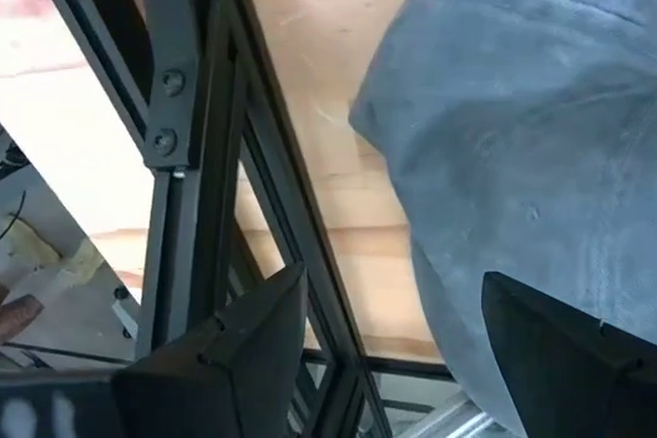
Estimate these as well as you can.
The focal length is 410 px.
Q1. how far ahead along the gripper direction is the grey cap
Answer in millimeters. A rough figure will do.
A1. Around 61 mm to go.

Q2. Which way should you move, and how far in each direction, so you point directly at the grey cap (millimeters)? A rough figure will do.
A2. Slide 63 mm to the right and 41 mm up.

